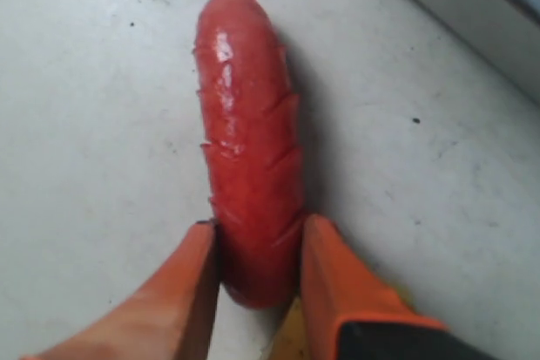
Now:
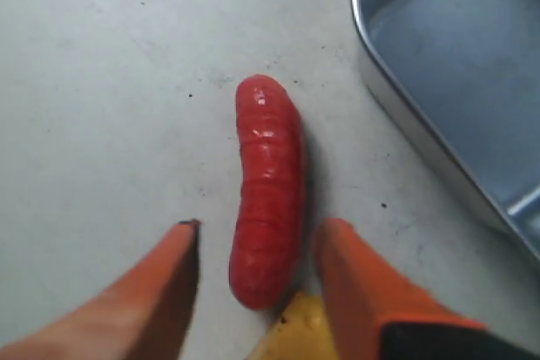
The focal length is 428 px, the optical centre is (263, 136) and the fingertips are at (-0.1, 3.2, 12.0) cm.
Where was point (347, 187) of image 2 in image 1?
[361, 106]
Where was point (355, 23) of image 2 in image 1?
out of view
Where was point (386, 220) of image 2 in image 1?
[422, 141]
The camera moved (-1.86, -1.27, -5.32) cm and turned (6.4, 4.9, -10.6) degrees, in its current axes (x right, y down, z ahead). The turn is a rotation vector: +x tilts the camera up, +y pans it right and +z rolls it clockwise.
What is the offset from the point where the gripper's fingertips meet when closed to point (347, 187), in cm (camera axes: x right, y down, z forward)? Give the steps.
In image 1: (361, 106)
Lens distortion: small
Without the rotation = (361, 106) rotated by (-6.4, -4.9, 10.6) degrees = (323, 169)
Shift in x = 323 - 347 = -24 px
Pixels from centre = 323 - 263 = 60 px
Depth = (focal length * move right - pixels from centre * move ahead) / shift = (428 * (-1.86) - 60 * (-5.32)) / (-24) = (-796.08 - (-319.2)) / (-24) = -476.88 / (-24) = 19.9 cm
Right of the camera = (x - centre x) * depth / focal length = (347 - 263) * 19.9 / 428 = 3.9 cm
Down from the camera = (y - centre y) * depth / focal length = (187 - 136) * 19.9 / 428 = 2.4 cm
From the fingertips = (right, down, depth) - fingertips = (3.9, 2.4, 19.9) - (-0.1, 3.2, 12.0) = (4.0, -0.8, 7.9) cm
Between the fingers? no
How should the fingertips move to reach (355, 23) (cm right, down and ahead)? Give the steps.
In image 1: out of view, so can't triangulate
Depth by eye ≈ 14.1 cm
Right of the camera = (x - centre x) * depth / focal length = (355 - 263) * 14.1 / 428 = 3.0 cm
Down from the camera = (y - centre y) * depth / focal length = (23 - 136) * 14.1 / 428 = -3.7 cm
From the fingertips = (right, down, depth) - fingertips = (3.0, -3.7, 14.1) - (-0.1, 3.2, 12.0) = (3.1, -6.9, 2.1) cm
Between the fingers? no
